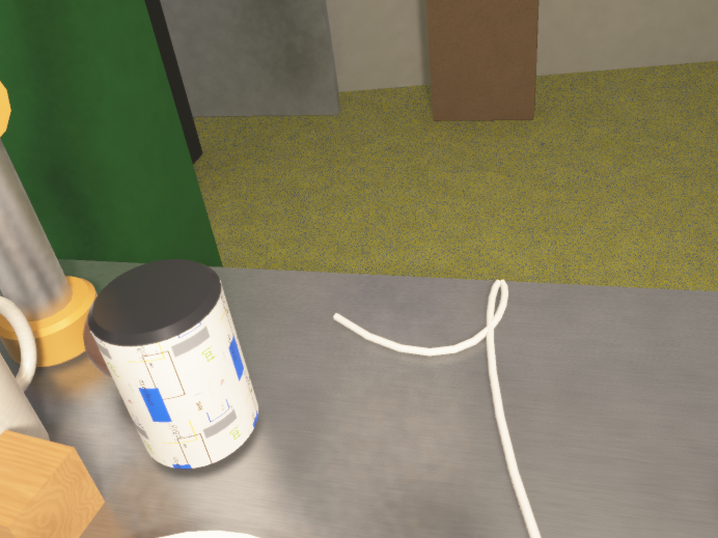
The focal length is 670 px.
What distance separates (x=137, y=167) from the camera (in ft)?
4.728

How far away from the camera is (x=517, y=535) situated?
13.79 inches

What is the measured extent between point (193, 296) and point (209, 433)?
8.5 cm

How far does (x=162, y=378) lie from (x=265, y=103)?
2.492 m

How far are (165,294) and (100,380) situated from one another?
15.3 centimetres

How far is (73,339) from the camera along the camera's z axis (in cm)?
49.5

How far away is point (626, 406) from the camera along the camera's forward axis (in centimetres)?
40.8

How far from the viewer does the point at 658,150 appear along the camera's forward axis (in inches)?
84.92

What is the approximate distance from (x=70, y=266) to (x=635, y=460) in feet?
1.607

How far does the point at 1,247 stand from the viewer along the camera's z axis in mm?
453

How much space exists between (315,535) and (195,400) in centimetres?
9.8

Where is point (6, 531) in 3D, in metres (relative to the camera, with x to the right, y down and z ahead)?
(-0.175, 0.131, 0.336)

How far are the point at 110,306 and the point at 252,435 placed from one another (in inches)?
4.86

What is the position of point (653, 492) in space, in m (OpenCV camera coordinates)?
(0.158, 0.120, 0.360)

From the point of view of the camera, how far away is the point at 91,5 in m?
1.271

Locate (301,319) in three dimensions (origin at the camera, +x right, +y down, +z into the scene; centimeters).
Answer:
(-4.4, 3.9, 51.1)

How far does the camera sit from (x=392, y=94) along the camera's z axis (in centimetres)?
278.9

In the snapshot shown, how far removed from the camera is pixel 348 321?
49.4 cm
